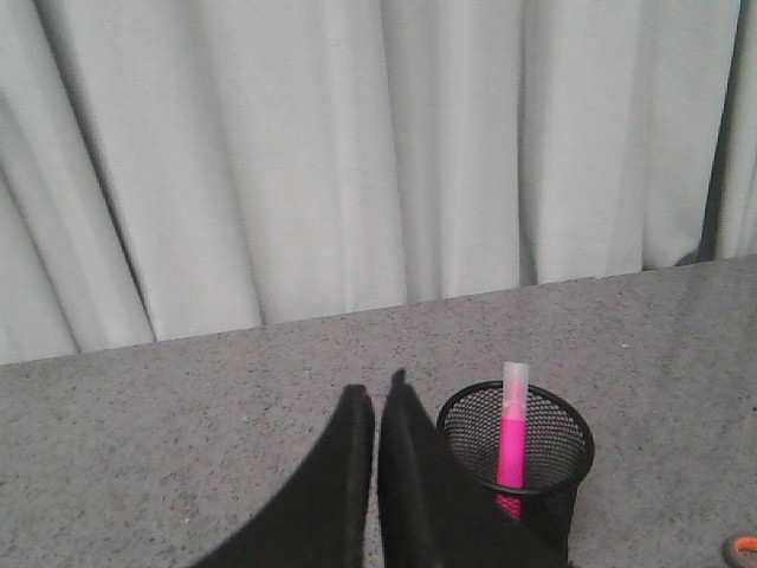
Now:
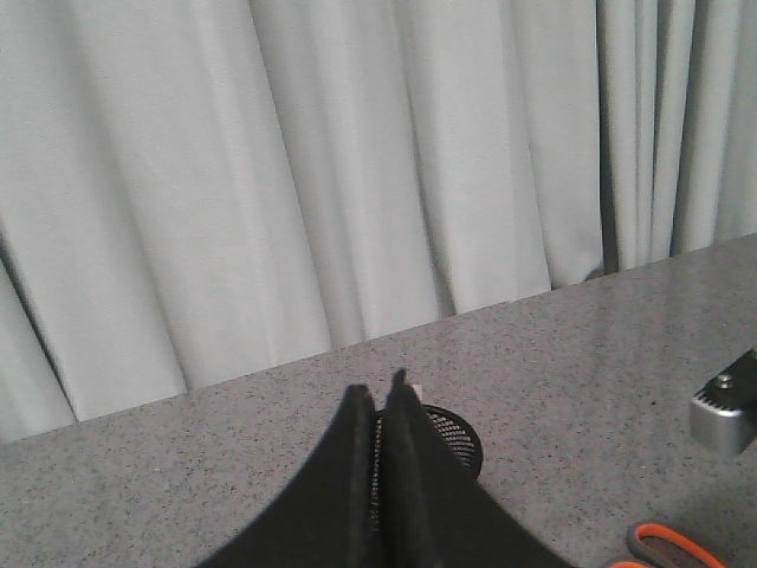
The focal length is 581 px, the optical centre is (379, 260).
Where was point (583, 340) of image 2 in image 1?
[678, 330]
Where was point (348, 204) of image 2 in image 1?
[449, 155]
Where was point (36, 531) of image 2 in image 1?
[117, 445]
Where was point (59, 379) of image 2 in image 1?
[142, 296]
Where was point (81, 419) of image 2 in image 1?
[159, 338]
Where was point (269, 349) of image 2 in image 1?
[347, 294]
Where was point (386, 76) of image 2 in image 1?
[513, 19]
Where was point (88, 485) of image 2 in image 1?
[167, 406]
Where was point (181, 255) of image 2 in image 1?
[273, 187]
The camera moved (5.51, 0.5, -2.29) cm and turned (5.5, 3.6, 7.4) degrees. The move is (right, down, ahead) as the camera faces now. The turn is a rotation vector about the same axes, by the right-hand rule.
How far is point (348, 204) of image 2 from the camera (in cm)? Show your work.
Same point in image 1: (449, 155)
Lens distortion: small
Without the rotation = (449, 155) rotated by (-5.5, -3.6, -7.4) degrees = (401, 206)
Disparity in x = 401 - 348 = 53 px
Pixels from centre = 401 - 379 = 22 px
Depth = (focal length * move right - pixels from centre * move ahead) / disparity = (581 * 5.51 - 22 * (-2.29)) / 53 = (3201.31 - (-50.38)) / 53 = 3251.69 / 53 = 61.4 cm
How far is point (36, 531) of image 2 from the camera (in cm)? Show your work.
Same point in image 1: (117, 445)
Lens distortion: small
Without the rotation = (117, 445) rotated by (-5.5, -3.6, -7.4) degrees = (92, 553)
Disparity in x = 92 - 36 = 56 px
Pixels from centre = 92 - 379 = -287 px
Depth = (focal length * move right - pixels from centre * move ahead) / disparity = (581 * 5.51 - (-287) * (-2.29)) / 56 = (3201.31 - 657.23) / 56 = 2544.08 / 56 = 45.4 cm
